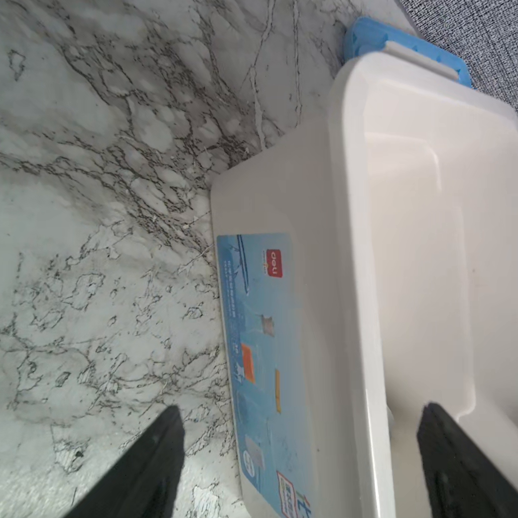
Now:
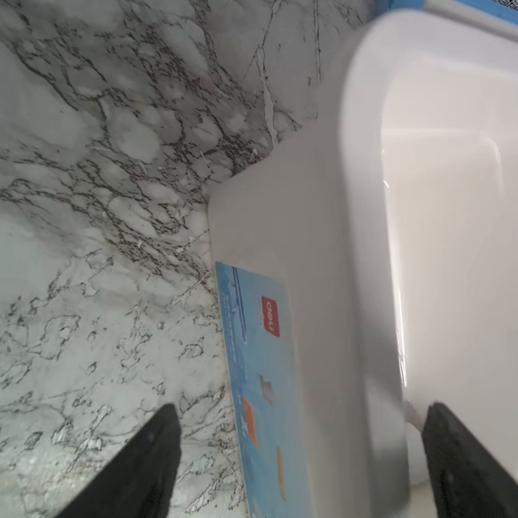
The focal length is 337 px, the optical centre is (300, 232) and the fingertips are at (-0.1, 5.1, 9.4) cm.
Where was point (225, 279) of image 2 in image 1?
[228, 248]
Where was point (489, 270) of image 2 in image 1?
[430, 248]
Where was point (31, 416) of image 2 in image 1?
[62, 358]
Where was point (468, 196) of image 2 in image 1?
[414, 191]
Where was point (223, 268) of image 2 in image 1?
[225, 239]
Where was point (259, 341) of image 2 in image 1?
[262, 287]
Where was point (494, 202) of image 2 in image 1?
[432, 195]
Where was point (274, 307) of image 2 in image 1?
[278, 256]
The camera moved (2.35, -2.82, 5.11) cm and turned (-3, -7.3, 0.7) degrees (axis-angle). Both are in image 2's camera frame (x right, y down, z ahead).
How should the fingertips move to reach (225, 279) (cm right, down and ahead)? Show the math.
Match in image 1: (228, 248)
Lens distortion: small
Corrected for the turn = (228, 248) rotated by (3, 7.3, -0.7) degrees = (272, 231)
Parallax in y = 231 - 279 = -48 px
Pixels from centre = 231 - 232 = -1 px
Depth = (focal length * move down - pixels from centre * move ahead) / parallax = (337 * (-2.82) - (-1) * 5.11) / (-48) = (-950.34 - (-5.11)) / (-48) = -945.23 / (-48) = 19.7 cm
Right of the camera = (x - centre x) * depth / focal length = (225 - 300) * 19.7 / 337 = -4.4 cm
Down from the camera = (y - centre y) * depth / focal length = (279 - 232) * 19.7 / 337 = 2.7 cm
From the fingertips = (right, down, depth) - fingertips = (-4.4, 2.7, 19.7) - (-0.1, 5.1, 9.4) = (-4.3, -2.4, 10.3) cm
Between the fingers? no
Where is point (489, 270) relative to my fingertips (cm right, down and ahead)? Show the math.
Match in image 1: (430, 248)
Lens distortion: small
Corrected for the turn = (430, 248) rotated by (3, 7.3, -0.7) degrees = (482, 229)
Parallax in y = 229 - 270 = -41 px
Pixels from centre = 229 - 232 = -3 px
Depth = (focal length * move down - pixels from centre * move ahead) / parallax = (337 * (-2.82) - (-3) * 5.11) / (-41) = (-950.34 - (-15.33)) / (-41) = -935.01 / (-41) = 22.8 cm
Right of the camera ~ 12.8 cm
Down from the camera ~ 2.4 cm
From the fingertips = (right, down, depth) - fingertips = (12.8, 2.4, 22.8) - (-0.1, 5.1, 9.4) = (12.9, -2.7, 13.4) cm
Between the fingers? no
